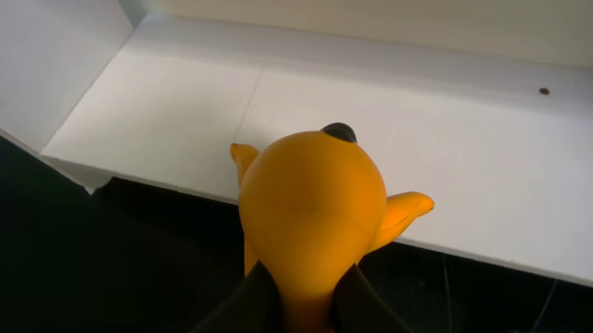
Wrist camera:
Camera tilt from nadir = 30°
